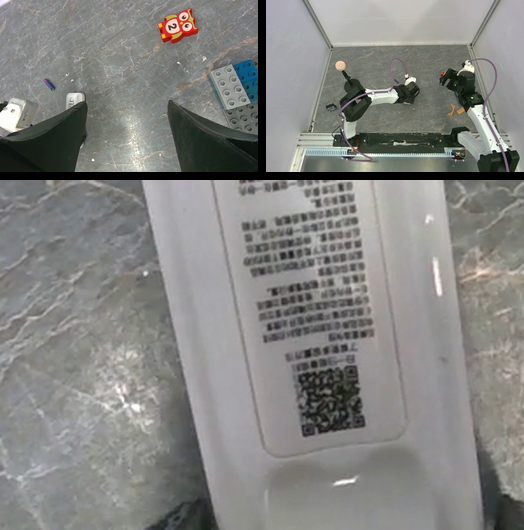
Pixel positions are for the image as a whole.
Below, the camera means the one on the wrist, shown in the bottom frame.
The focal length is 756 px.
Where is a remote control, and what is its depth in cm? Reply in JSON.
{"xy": [336, 320], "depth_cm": 12.2}
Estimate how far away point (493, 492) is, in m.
0.154
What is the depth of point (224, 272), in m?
0.119
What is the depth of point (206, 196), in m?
0.115
